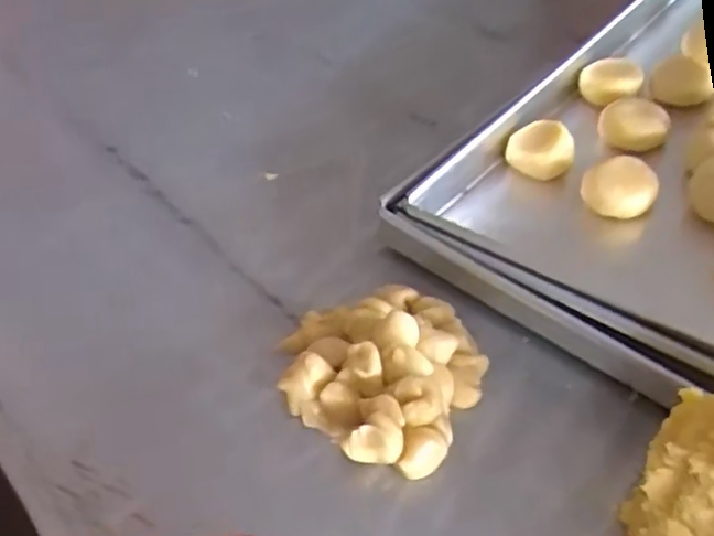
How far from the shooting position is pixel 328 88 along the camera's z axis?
0.554 metres

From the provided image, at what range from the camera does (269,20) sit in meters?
0.618

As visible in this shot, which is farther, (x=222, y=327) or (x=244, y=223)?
(x=244, y=223)

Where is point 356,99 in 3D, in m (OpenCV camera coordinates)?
(0.000, -0.124, 0.545)

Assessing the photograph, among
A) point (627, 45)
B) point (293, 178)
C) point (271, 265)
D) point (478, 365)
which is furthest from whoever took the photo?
point (627, 45)

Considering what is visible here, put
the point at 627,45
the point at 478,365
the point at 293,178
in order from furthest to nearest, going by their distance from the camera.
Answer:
the point at 627,45, the point at 293,178, the point at 478,365

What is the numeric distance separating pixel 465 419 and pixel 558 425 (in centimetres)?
4.4

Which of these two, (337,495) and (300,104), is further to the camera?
(300,104)

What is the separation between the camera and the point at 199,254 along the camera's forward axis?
1.411 feet

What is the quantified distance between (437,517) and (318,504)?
5.2 centimetres

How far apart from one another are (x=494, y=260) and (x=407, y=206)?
0.058 m

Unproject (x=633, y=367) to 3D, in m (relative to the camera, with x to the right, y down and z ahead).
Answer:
(0.130, 0.047, 0.350)

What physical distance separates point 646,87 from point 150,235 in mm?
328

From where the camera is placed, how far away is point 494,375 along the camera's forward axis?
373 millimetres

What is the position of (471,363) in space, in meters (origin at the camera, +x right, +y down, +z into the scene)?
(0.055, 0.046, 0.358)

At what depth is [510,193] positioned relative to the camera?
466mm

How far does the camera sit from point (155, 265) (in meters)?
0.426

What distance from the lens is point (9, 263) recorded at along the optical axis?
1.424 ft

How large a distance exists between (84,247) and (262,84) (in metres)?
0.198

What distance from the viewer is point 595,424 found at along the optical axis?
35.2cm

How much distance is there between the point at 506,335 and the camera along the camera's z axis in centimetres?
39.2

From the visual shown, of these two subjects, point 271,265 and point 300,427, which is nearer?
point 300,427

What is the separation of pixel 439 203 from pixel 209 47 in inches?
11.06
